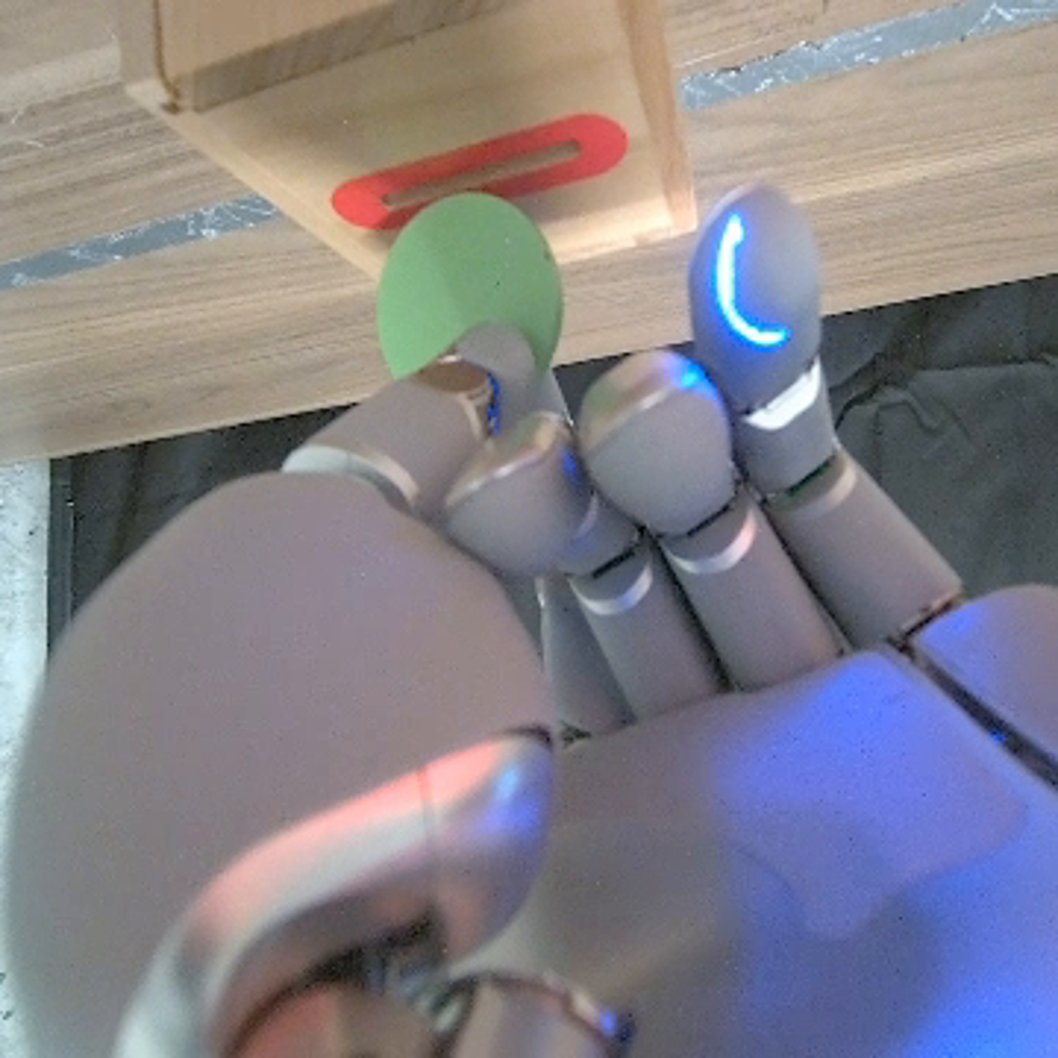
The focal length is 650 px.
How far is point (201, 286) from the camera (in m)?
0.344
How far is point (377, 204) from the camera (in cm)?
13.4
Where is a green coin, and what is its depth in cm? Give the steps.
Position in the image: (468, 274)
Endpoints: (381, 287), (560, 279)
Apparent size = sqrt((560 - 381)^2 + (287 - 279)^2) = 179 px
Actual size: about 3.7 cm
Depth = focal length * actual size / apparent size = 650 * 3.7 / 179 = 13.4 cm
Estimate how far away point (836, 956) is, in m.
0.056
